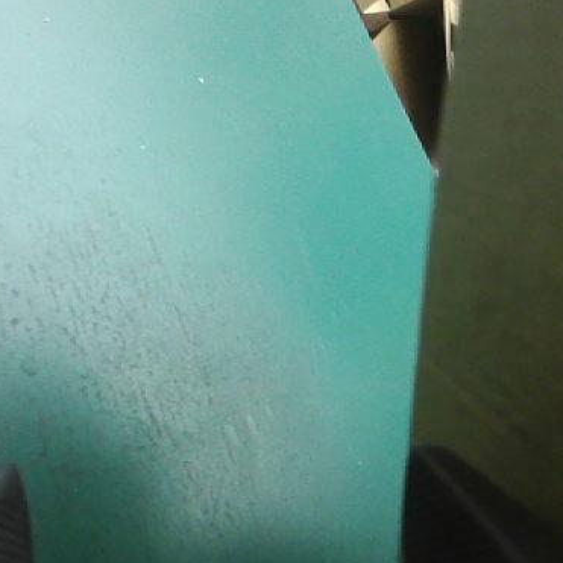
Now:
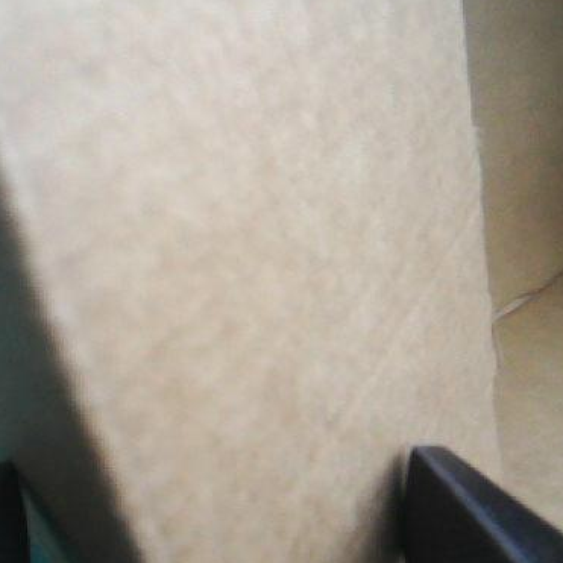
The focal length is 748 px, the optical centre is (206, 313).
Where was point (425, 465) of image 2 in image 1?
on the gripper
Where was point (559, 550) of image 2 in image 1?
on the gripper
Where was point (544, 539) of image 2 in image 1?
on the gripper
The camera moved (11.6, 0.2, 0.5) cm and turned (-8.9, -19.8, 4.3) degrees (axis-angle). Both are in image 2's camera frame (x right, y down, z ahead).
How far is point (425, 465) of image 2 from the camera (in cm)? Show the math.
In image 1: it moves with the camera, so can't triangulate
Depth ≈ 11.0 cm
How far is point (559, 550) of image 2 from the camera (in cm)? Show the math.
In image 1: it moves with the camera, so can't triangulate
Depth ≈ 8.5 cm
